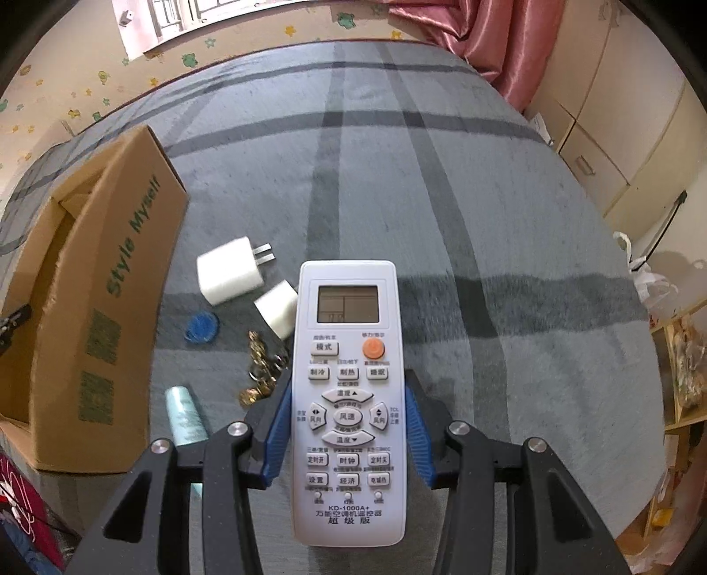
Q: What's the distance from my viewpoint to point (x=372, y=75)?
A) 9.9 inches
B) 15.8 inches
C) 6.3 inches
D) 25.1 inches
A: B
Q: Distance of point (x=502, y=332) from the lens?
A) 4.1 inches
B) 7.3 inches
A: B
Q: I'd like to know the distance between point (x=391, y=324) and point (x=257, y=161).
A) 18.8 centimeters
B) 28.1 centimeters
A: B
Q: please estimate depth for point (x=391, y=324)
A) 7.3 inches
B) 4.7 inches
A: B
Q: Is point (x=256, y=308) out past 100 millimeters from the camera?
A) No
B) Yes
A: B
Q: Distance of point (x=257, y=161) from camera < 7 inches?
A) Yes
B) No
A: B
